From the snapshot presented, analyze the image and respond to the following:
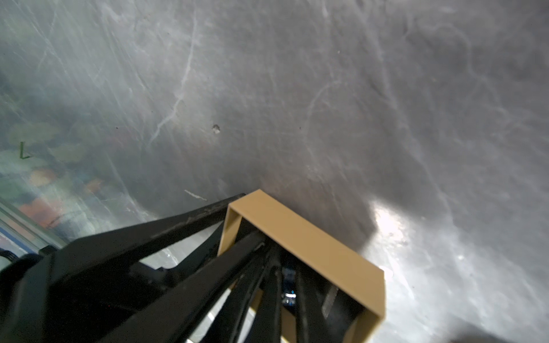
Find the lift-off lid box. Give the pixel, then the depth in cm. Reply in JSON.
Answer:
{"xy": [311, 241], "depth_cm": 9.7}

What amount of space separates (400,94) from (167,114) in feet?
0.415

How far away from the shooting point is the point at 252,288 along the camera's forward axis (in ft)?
0.321

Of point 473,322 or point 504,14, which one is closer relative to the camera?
point 504,14

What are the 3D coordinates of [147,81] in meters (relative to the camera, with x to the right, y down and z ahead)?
(-0.082, -0.049, 0.117)

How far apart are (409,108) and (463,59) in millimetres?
21

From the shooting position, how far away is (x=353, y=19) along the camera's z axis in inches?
2.95

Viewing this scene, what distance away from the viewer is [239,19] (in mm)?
88

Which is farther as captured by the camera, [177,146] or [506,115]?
[177,146]

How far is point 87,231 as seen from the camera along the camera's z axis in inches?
8.33

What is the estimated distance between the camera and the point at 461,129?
0.075 m

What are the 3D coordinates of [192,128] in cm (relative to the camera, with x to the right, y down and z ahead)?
(-5.5, -2.2, 11.8)

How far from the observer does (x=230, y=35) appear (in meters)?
0.092

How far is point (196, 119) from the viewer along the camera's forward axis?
0.115 meters

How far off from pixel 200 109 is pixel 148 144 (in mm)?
55

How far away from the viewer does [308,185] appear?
10.5 centimetres

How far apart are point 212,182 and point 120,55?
9.1cm

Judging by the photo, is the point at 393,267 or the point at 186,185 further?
the point at 186,185
